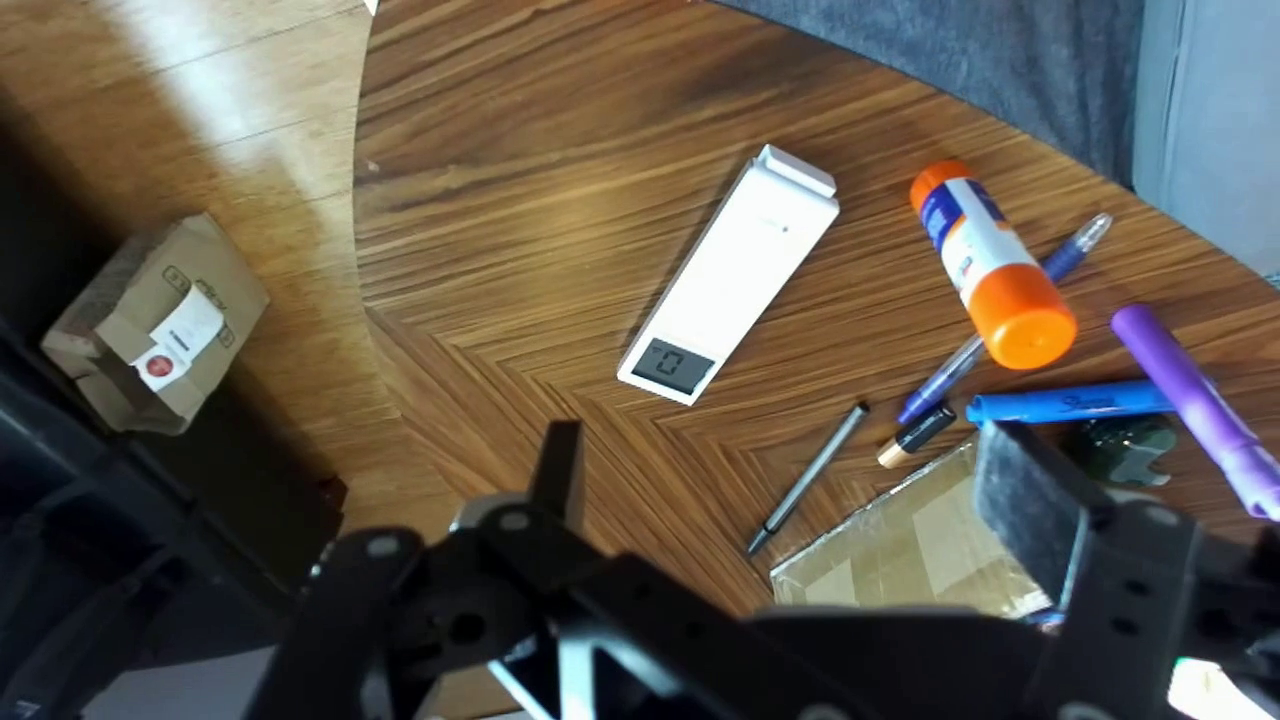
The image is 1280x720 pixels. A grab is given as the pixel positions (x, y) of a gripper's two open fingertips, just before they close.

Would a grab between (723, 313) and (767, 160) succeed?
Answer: No

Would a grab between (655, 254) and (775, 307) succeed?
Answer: Yes

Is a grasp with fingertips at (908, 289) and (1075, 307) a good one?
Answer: Yes

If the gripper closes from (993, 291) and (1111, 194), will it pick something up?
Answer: No

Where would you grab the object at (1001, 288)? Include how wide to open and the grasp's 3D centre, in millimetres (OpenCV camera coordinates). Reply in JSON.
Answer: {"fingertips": [[936, 319], [1070, 246]], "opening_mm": 49, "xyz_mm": [127, -29, 262]}

